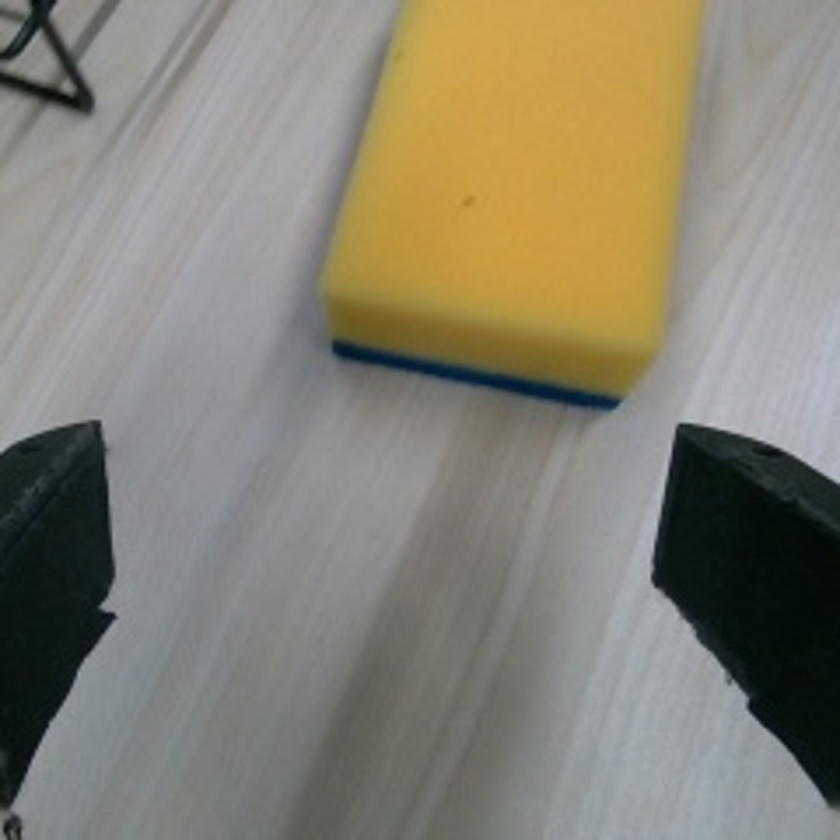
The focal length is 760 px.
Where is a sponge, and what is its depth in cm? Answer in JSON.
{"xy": [523, 173], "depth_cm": 16.2}
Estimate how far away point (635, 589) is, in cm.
16.5
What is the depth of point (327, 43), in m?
0.223
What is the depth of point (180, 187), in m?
0.211
